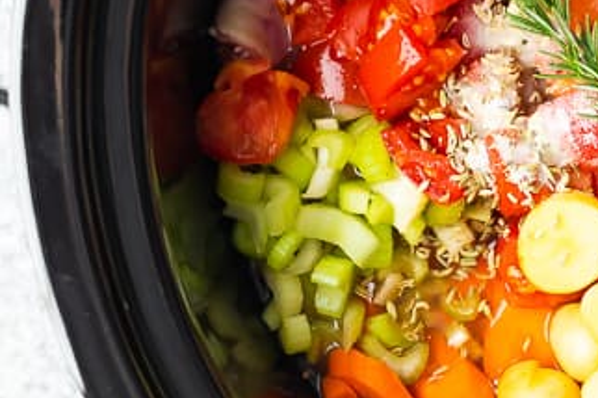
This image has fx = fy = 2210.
From where the picture was taken, the fresh rosemary sprig is about 708 millimetres away.
The red tomato piece at (249, 114) is at a depth of 718 millimetres.
Measured from the camera, the spot at (541, 66) is 734 millimetres away.
